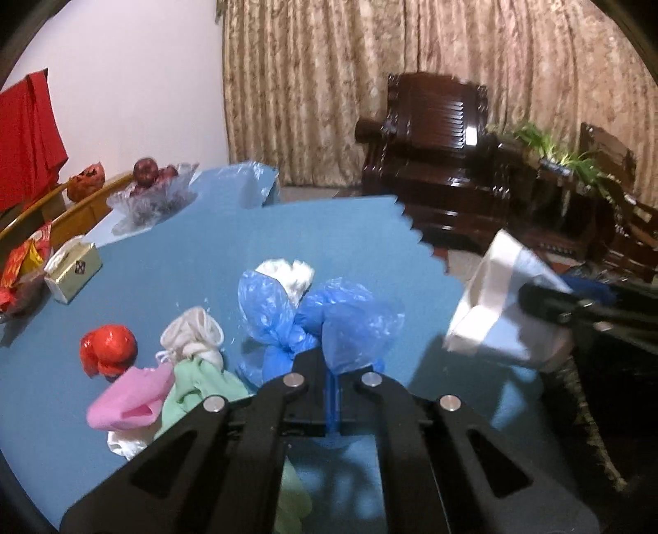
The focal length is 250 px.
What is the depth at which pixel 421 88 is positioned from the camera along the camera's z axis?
4.364 feet

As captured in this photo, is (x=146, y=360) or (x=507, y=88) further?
(x=507, y=88)

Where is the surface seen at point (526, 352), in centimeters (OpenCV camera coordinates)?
(10.9, 4.6, 10.5)

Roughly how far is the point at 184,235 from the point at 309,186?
6.338 ft

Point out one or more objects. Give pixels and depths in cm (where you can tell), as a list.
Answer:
- cream cloth knot [193,333]: 15.5 cm
- green cloth [200,379]: 12.8 cm
- pink cloth [132,398]: 10.3 cm
- white tissue wad [287,275]: 23.8 cm
- red wrapper ball [107,347]
- blue plastic bag [325,325]: 10.9 cm

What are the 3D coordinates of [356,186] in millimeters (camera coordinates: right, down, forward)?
(215, -725, 2106)

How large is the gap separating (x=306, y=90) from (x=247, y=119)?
64.6 cm

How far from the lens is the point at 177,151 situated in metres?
1.60

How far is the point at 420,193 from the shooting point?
1.15 meters

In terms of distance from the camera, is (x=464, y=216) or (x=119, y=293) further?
(x=464, y=216)

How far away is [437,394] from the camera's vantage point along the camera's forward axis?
0.530ft

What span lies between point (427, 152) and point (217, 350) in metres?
1.72

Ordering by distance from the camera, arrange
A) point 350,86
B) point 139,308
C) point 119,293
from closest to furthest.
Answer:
1. point 139,308
2. point 119,293
3. point 350,86

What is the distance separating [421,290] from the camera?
0.850 feet

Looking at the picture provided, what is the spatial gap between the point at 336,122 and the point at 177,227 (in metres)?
1.84

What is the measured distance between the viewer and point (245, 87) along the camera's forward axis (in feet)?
5.89

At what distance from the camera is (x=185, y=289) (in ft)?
0.91

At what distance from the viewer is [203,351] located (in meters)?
0.15
